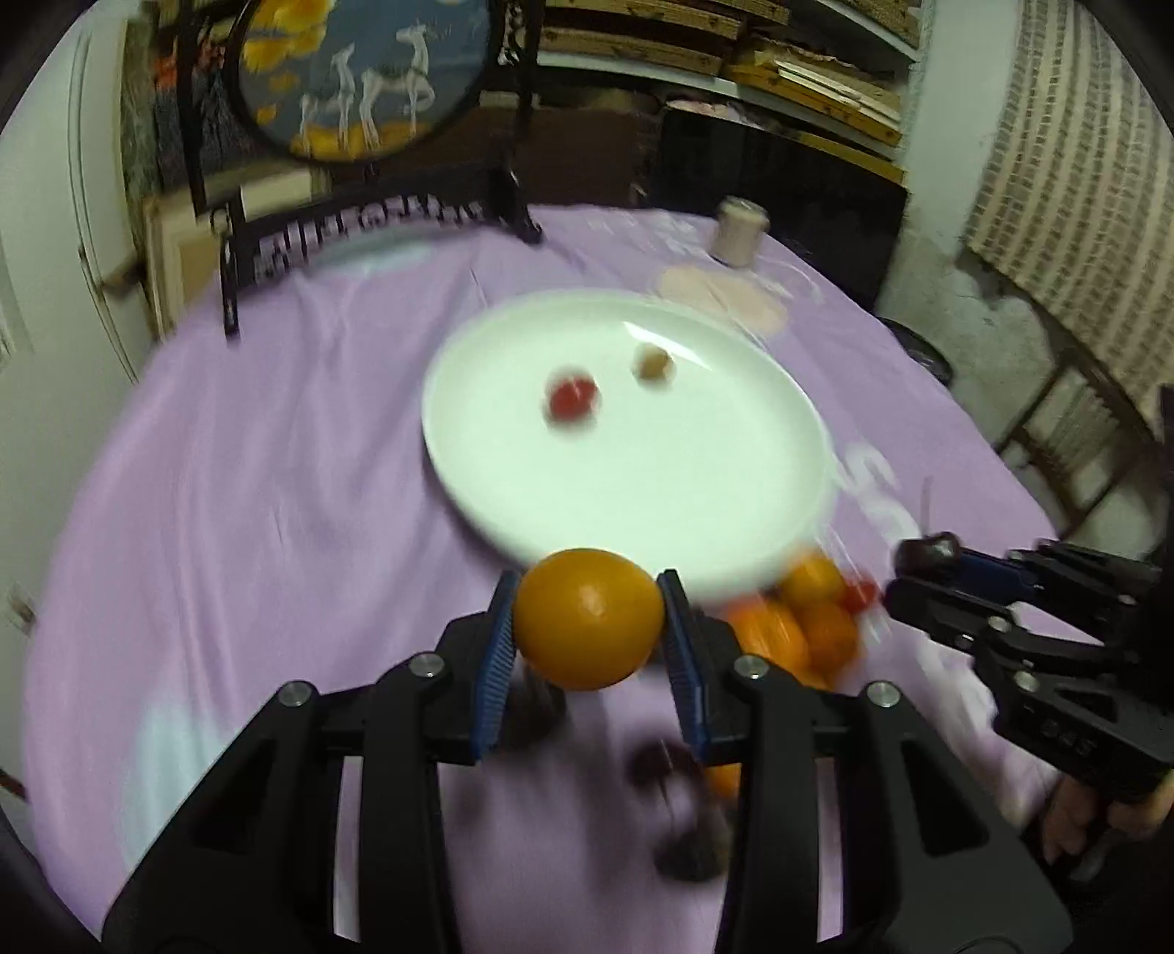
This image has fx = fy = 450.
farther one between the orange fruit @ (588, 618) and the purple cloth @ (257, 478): the purple cloth
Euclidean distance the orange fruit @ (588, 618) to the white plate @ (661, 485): 7 in
